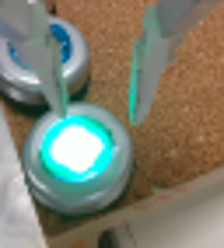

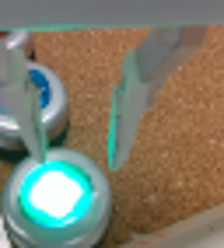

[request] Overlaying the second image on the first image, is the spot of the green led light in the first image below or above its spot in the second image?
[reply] above
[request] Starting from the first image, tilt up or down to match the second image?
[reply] up
